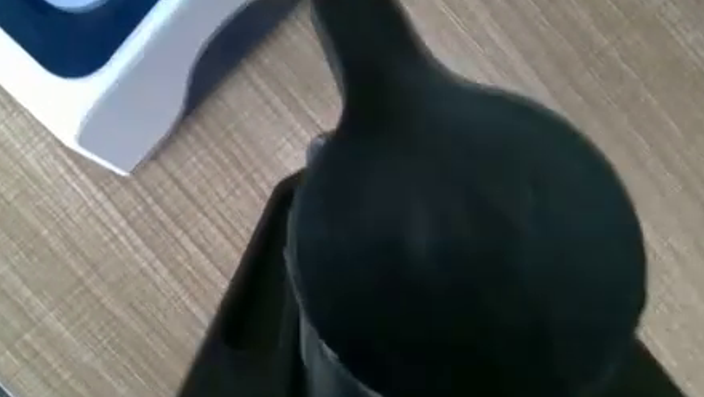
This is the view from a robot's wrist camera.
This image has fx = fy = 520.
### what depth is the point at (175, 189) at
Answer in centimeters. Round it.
Approximately 17 cm

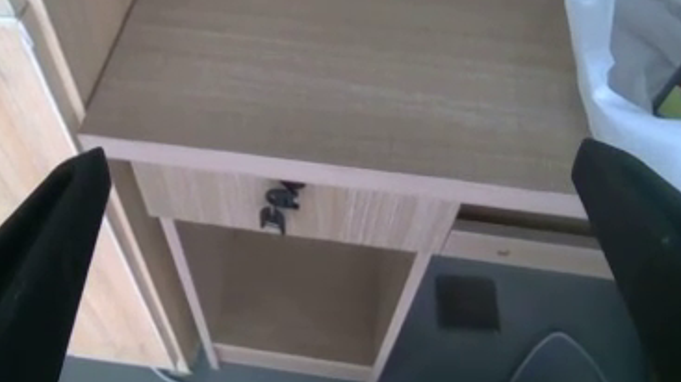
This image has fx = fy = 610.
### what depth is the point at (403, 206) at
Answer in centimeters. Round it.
Approximately 55 cm

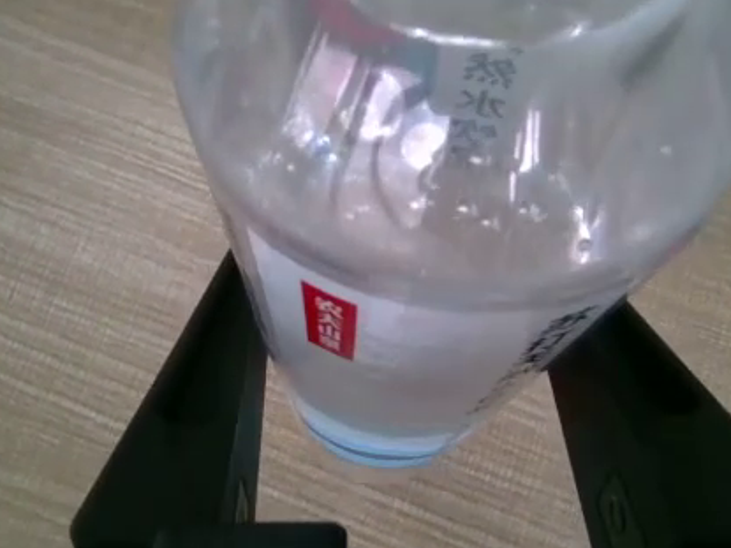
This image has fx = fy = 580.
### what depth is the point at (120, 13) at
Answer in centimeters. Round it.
Approximately 26 cm

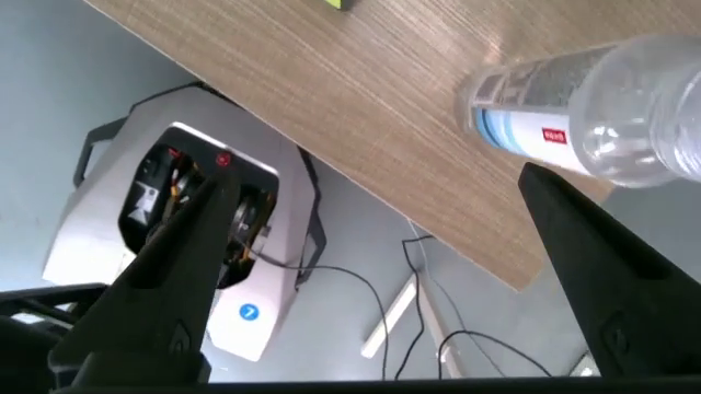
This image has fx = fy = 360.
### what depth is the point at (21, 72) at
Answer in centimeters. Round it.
Approximately 93 cm

